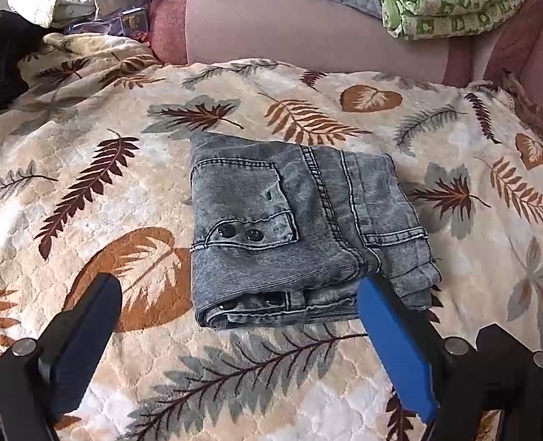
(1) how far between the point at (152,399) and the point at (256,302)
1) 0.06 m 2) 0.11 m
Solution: 2
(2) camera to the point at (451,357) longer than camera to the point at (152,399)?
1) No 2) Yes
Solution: 1
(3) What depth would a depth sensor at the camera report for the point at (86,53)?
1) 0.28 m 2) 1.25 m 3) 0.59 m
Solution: 3
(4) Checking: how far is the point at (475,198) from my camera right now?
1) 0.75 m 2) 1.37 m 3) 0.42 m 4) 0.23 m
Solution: 3
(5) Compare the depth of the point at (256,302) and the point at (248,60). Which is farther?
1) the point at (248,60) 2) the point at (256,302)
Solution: 1
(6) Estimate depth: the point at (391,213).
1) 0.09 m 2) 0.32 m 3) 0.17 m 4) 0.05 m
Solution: 2
